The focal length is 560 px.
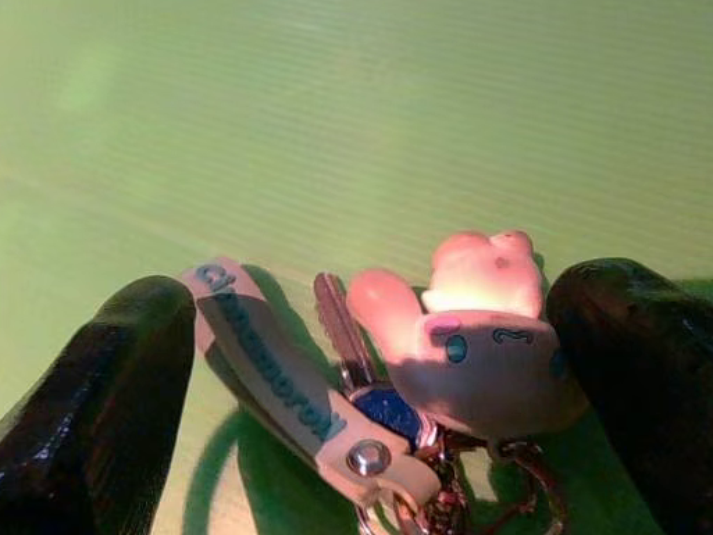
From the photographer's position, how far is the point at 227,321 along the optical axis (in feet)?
0.352

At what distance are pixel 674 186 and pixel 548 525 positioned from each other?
7.3 cm

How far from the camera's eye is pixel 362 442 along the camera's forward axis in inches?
3.88

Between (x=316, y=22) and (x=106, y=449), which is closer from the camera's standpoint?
(x=106, y=449)

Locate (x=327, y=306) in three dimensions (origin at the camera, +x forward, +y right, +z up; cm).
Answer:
(12.2, -0.7, -0.8)

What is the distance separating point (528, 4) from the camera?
0.142 meters

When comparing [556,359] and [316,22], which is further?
[316,22]

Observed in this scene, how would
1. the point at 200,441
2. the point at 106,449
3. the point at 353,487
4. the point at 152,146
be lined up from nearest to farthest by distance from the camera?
the point at 106,449 → the point at 353,487 → the point at 200,441 → the point at 152,146

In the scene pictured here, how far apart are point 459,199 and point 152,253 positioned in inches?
2.99

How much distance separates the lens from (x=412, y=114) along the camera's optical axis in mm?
138

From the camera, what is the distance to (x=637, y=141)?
125 mm

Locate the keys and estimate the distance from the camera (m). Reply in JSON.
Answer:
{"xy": [414, 403], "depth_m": 0.099}

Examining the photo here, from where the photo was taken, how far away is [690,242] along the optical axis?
11.6 centimetres

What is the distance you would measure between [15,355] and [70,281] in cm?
2.2

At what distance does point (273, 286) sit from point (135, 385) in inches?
2.35

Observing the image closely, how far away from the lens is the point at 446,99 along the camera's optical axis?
0.138 metres

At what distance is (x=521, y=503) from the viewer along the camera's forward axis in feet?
0.335

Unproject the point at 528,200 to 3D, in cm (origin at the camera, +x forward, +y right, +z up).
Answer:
(12.6, 3.8, 1.5)
